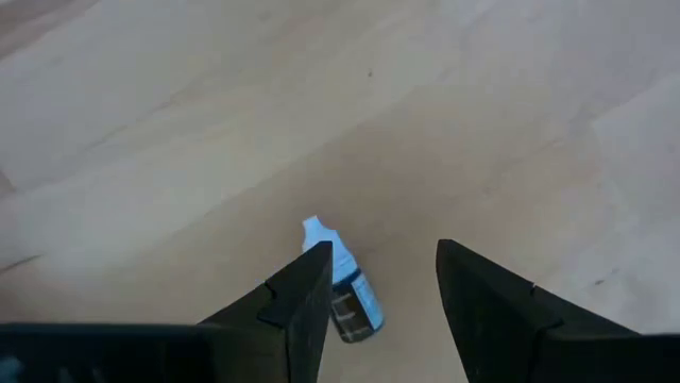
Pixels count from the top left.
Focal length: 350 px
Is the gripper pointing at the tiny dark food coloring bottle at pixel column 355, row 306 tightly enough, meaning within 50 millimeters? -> Yes.
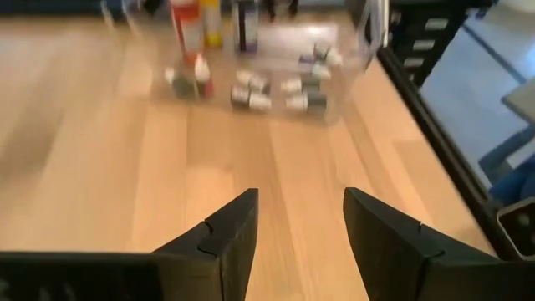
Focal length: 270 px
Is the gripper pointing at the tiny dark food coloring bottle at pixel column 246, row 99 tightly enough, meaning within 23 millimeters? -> No.
